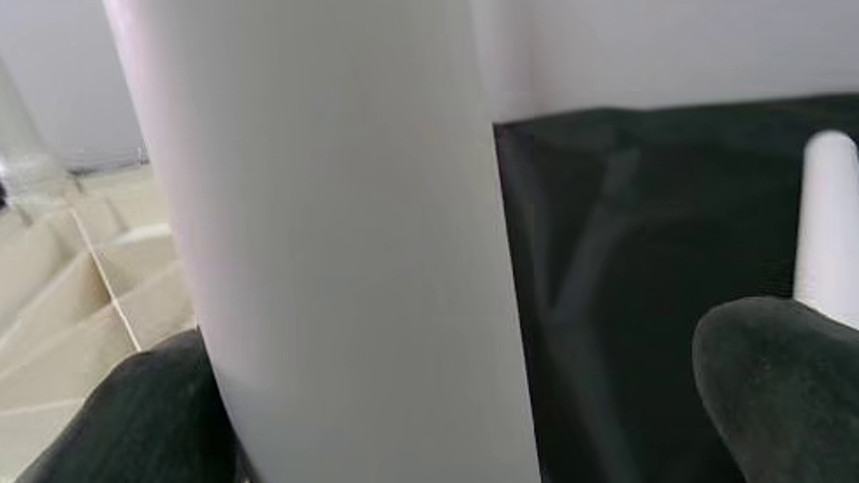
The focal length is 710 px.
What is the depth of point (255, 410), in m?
0.074
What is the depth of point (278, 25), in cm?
6.0
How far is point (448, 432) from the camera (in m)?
0.072
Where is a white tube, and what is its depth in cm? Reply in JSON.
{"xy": [287, 2], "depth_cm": 6.0}
